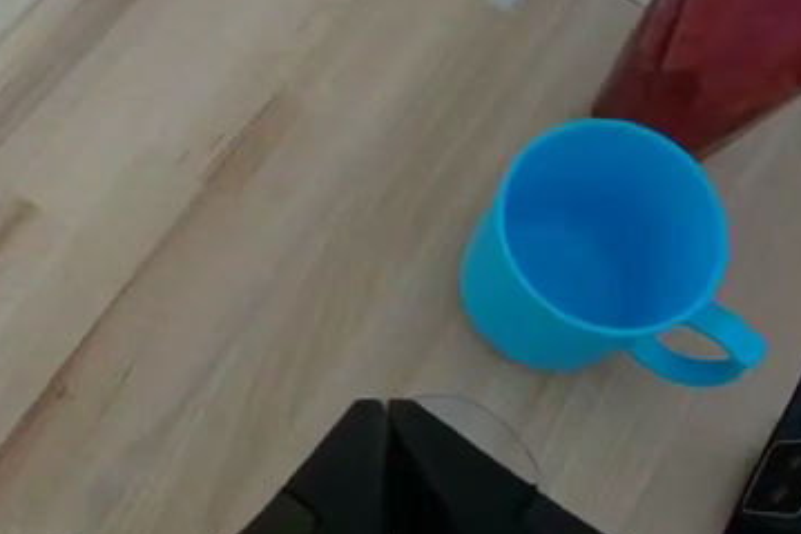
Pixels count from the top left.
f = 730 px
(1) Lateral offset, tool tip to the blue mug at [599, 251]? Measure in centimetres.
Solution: From here, 12.1 centimetres right.
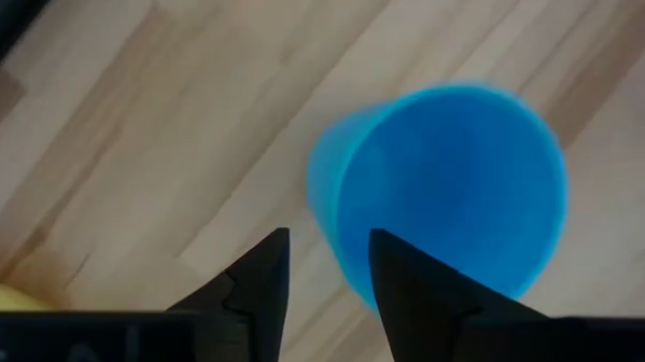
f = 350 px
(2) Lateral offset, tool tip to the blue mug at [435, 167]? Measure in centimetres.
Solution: From here, 6.0 centimetres right.
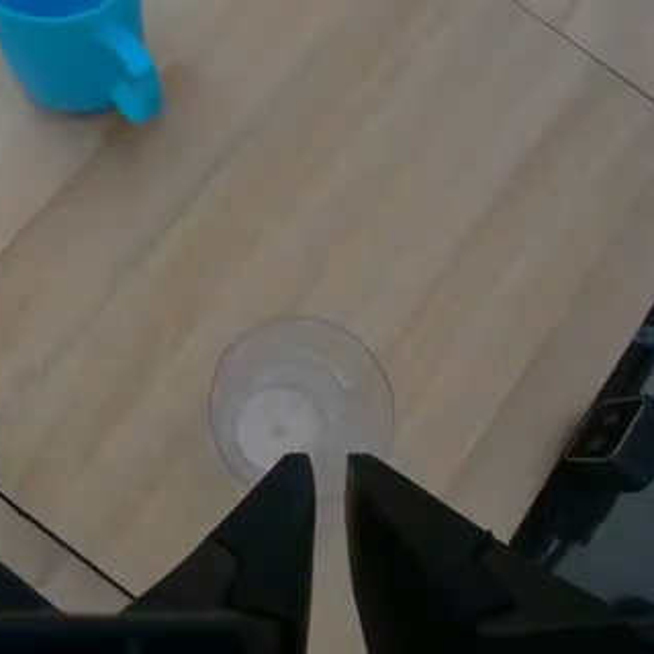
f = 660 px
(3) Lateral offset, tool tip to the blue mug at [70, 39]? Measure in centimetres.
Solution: From here, 11.1 centimetres left.
